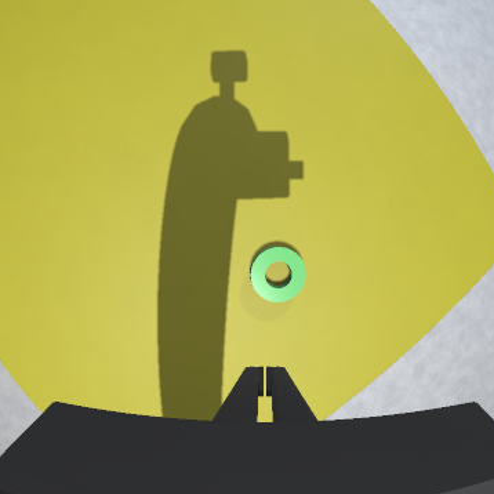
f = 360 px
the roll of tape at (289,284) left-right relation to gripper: right
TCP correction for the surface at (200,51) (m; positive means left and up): [+0.08, +0.27]
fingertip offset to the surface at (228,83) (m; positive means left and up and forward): [+0.05, +0.22, +0.30]
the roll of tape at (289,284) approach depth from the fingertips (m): 0.27
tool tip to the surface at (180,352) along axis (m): 0.27
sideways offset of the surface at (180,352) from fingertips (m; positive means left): +0.11
